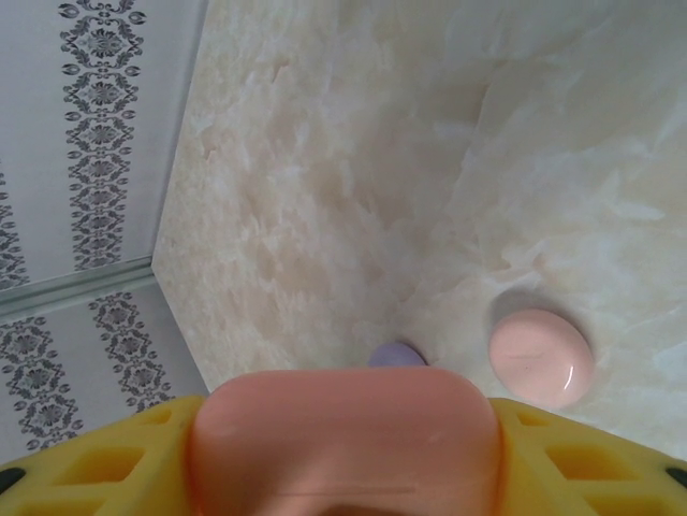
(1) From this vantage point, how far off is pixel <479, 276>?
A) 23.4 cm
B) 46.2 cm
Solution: A
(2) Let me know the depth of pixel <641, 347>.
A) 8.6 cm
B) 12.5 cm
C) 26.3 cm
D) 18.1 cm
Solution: D
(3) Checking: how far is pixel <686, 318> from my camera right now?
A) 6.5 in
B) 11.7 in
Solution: A
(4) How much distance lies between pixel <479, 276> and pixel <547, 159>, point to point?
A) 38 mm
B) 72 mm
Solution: B
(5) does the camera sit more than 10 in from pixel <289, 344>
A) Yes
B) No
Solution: A
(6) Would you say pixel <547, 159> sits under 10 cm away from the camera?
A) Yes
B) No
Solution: B
